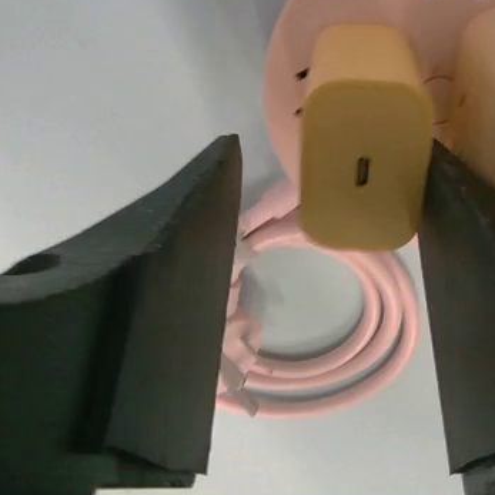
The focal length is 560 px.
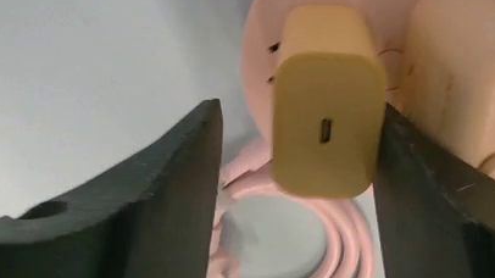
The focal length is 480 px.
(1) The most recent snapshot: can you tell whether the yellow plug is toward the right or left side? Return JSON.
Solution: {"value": "right"}
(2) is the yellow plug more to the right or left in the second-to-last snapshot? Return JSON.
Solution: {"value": "right"}
